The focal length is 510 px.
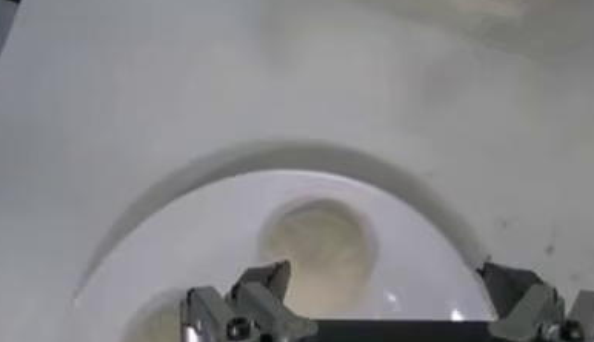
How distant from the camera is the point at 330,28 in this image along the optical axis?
1.303ft

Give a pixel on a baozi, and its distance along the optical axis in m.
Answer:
(316, 253), 0.376 m

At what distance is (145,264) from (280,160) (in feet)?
0.389

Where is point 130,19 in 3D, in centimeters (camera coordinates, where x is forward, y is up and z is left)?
(39.4, 11.4, 12.4)

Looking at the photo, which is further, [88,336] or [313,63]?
[313,63]

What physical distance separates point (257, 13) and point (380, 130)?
0.133 metres

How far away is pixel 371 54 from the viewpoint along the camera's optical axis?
397mm

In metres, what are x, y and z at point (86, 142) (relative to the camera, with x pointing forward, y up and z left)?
(0.386, 0.021, 0.150)

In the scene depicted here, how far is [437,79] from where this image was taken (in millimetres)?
397

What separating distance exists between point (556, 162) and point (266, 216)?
240 mm

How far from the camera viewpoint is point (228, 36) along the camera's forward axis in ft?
1.294

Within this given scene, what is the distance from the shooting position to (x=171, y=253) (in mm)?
369

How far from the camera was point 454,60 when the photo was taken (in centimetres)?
39.8

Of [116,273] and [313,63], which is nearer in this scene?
[116,273]

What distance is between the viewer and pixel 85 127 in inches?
15.24

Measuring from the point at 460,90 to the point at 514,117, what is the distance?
0.051 metres

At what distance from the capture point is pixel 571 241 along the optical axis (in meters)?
0.391
